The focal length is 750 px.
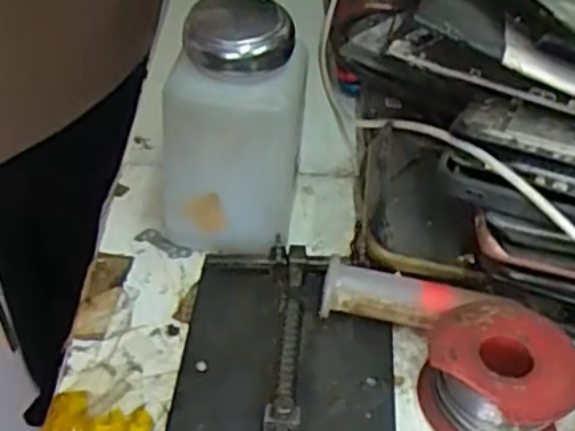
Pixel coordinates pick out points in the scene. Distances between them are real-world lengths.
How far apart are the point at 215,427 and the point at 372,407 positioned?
5.7 cm

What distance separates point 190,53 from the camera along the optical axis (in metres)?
0.285

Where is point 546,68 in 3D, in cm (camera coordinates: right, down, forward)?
(10.3, -5.8, 30.0)

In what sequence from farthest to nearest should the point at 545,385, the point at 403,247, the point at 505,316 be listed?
1. the point at 403,247
2. the point at 505,316
3. the point at 545,385

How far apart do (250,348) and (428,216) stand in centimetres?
9.9

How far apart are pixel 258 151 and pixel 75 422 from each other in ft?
0.390

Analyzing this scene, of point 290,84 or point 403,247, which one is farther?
point 403,247

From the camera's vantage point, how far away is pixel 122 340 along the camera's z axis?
0.288 meters

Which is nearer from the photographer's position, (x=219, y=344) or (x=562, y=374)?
(x=562, y=374)

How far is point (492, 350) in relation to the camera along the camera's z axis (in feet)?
0.860

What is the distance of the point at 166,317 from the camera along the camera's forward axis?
0.981ft

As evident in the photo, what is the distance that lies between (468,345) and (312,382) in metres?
0.058

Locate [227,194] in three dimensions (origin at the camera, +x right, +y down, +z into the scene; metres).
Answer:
(-0.024, -0.009, 0.302)

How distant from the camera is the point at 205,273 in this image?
0.315 metres

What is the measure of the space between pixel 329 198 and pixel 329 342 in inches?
3.67

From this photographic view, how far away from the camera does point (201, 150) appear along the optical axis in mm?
291

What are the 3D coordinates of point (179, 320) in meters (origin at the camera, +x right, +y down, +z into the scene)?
(-0.043, 0.042, 0.299)

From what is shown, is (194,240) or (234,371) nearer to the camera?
(234,371)

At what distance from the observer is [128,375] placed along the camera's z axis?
27.6 centimetres

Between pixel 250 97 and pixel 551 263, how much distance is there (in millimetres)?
129

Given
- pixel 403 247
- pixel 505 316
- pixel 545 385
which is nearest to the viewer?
pixel 545 385

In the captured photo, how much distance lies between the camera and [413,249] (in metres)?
0.311

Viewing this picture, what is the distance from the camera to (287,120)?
0.282 meters
